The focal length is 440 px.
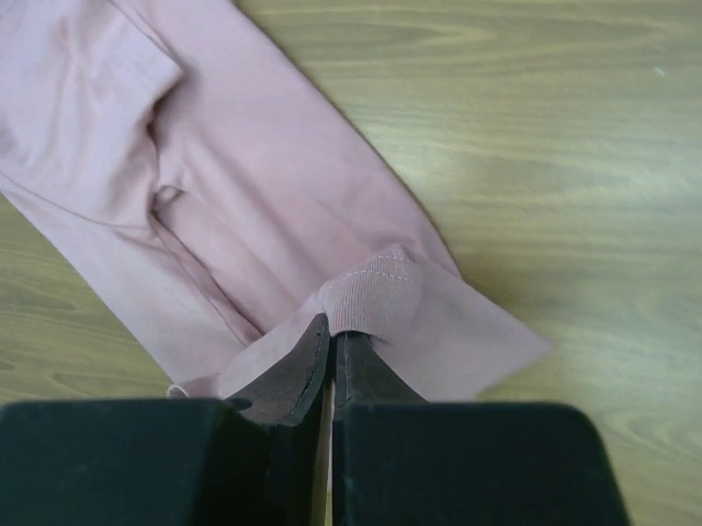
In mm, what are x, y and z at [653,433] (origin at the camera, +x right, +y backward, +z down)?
(168, -241, 94)

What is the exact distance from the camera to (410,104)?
25.6 cm

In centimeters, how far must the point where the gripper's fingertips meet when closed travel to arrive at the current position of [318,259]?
14.5

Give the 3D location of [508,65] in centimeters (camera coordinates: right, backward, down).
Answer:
(8.5, -23.6, -11.0)

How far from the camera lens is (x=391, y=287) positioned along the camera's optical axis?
0.146m

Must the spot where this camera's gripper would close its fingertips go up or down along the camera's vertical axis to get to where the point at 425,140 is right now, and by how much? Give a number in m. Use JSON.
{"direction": "up", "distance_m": 0.094}

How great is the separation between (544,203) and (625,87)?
0.226 ft

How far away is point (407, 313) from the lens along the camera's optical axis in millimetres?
151

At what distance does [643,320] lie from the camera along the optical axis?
234mm

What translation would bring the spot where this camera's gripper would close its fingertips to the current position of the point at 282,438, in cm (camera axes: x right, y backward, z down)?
(-0.2, 10.2, -0.1)

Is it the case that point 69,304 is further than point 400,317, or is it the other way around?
point 69,304

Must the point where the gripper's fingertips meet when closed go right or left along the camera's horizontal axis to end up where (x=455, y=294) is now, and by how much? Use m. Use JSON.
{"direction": "right", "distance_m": 0.062}

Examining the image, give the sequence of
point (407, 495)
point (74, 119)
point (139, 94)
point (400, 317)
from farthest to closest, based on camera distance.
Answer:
point (74, 119)
point (139, 94)
point (400, 317)
point (407, 495)

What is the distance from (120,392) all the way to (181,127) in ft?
0.763

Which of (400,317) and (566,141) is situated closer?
(400,317)

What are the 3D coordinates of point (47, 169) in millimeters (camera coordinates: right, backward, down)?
(-249, -350, -79)

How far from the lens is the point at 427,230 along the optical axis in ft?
0.860

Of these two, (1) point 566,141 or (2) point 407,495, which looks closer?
(2) point 407,495

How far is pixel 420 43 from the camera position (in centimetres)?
24.9

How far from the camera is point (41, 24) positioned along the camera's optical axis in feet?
1.102

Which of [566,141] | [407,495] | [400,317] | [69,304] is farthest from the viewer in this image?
[69,304]

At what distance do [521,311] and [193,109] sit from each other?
0.845 feet

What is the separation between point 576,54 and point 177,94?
256mm

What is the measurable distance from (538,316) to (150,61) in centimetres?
30.6

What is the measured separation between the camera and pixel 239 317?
31.3 cm

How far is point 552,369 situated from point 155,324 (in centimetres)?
29.2

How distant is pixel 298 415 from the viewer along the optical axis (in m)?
0.066
